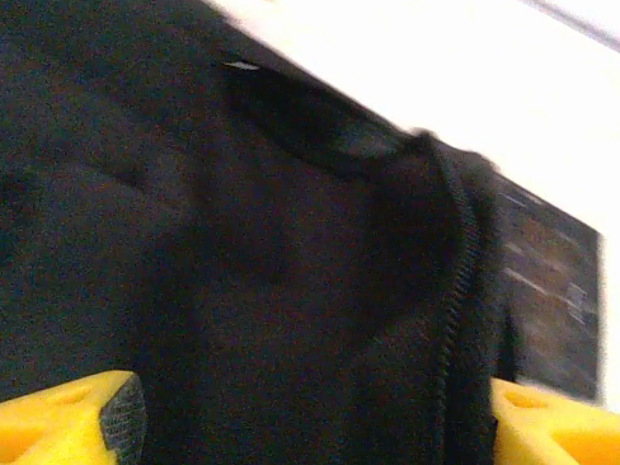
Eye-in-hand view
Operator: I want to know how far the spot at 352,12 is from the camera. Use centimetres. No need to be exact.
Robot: 37 cm
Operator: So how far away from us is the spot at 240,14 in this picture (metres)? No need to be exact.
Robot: 0.32 m
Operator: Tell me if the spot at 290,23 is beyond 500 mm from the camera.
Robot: No
